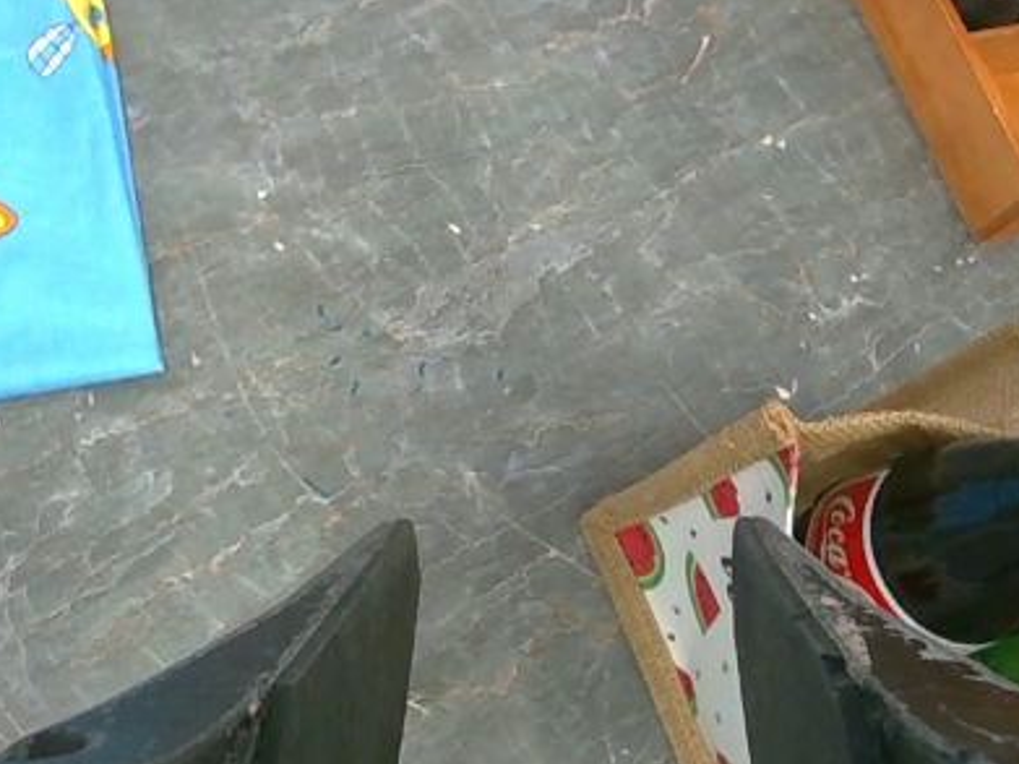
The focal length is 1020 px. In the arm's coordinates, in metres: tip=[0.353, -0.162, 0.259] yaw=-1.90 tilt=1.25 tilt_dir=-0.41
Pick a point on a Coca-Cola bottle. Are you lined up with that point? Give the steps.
Coca-Cola bottle: at (973, 538)
Where the gripper would land if it went straight down: (418, 694)
Error right in the image ~ 0.117 m
Error up in the image ~ 0.022 m
Image right, in the arm's axes = (cos(yaw), sin(yaw)) = (cos(-1.90), sin(-1.90)) = (-0.323, -0.946)
Image up, in the arm's axes = (-sin(yaw), cos(yaw)) = (0.946, -0.323)
Move = error right * image right + error up * image up = 0.117 * (-0.323, -0.946) + 0.022 * (0.946, -0.323) = (-0.017, -0.118) m
Goal = tip + move = (0.353, -0.162) + (-0.017, -0.118) = (0.336, -0.280) m
Length of the move = sqrt((-0.017)**2 + (-0.118)**2) = 0.119 m
Lined up (within 0.02 m)? 0.119 >= 0.02, so no
